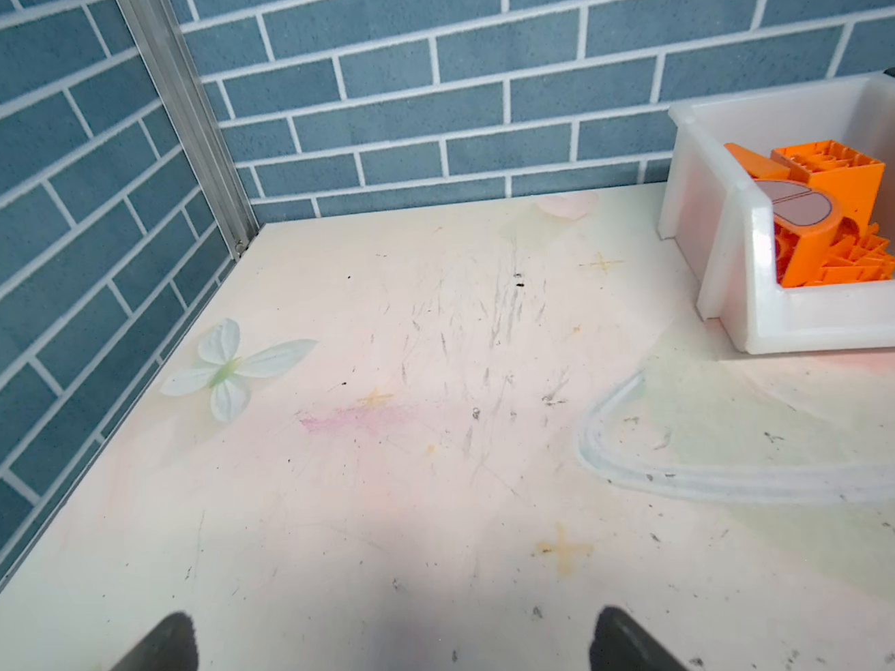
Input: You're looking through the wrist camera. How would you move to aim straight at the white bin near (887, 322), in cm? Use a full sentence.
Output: The lateral and vertical move bringing the gripper in line with the white bin near (887, 322) is 23.3cm right and 0.4cm up.
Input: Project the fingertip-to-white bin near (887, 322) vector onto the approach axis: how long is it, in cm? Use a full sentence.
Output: To be level with the white bin near (887, 322), the gripper must still advance 13.7cm.
